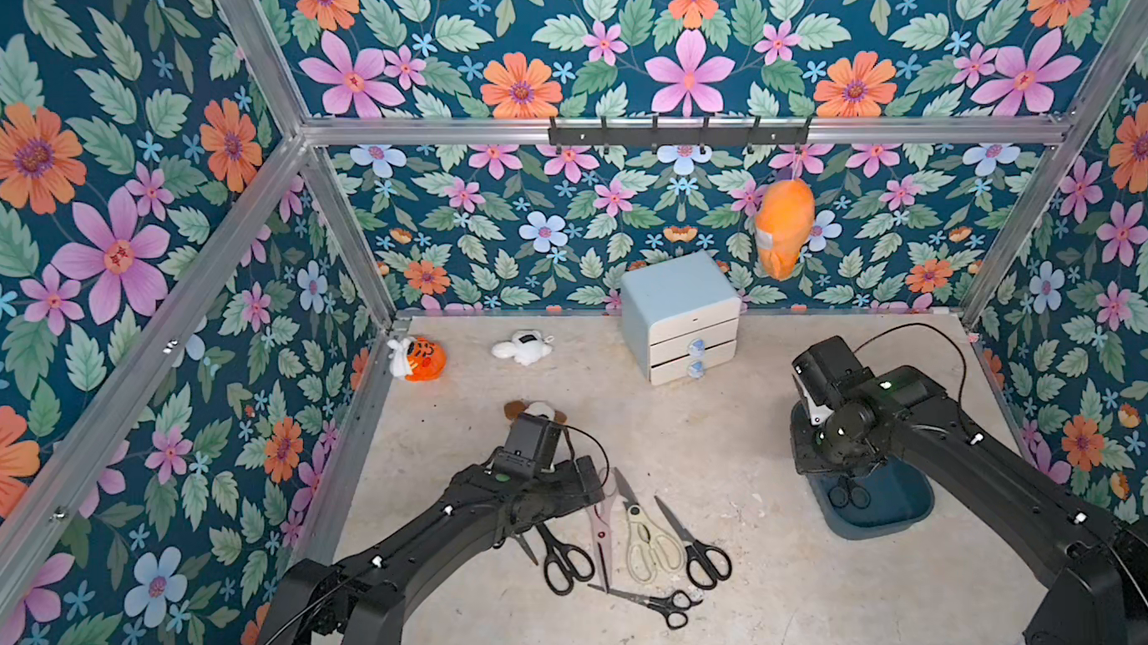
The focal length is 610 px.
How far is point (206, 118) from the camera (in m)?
0.785
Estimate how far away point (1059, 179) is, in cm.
100.0
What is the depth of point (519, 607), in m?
0.867
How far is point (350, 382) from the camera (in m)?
1.156
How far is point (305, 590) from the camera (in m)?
0.446
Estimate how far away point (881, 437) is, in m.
0.601
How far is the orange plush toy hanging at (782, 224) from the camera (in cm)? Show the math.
Actual span ≈ 14.8 cm
Edges: (762, 265), (803, 183)
Apparent span = sqrt((803 - 762)^2 + (265 - 183)^2) = 92 px
Distance = focal length * actual span / apparent span = 610 * 14.8 / 92 = 98.1 cm
